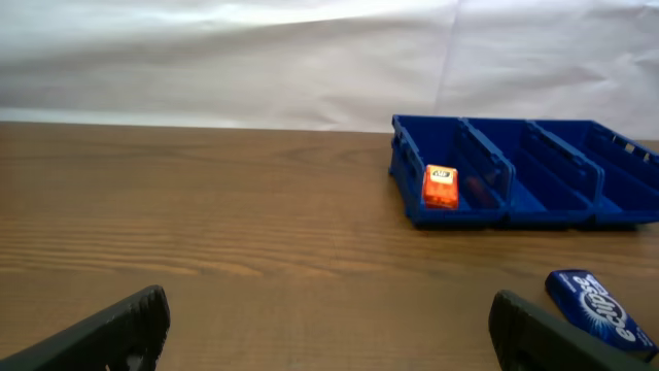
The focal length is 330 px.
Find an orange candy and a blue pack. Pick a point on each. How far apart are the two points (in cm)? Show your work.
Orange candy: at (440, 176), depth ≈ 39.7 cm
Blue pack: at (593, 312), depth ≈ 26.7 cm
Gap in the image plane ≈ 13.8 cm
Depth gap = 39.7 − 26.7 = 13.0 cm
Total distance = √(gap in the image plane² + depth gap²) = √(13.8² + 13.0²) = 19.0 cm
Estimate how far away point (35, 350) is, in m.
0.063
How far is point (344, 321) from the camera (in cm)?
28.4
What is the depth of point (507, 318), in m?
0.084
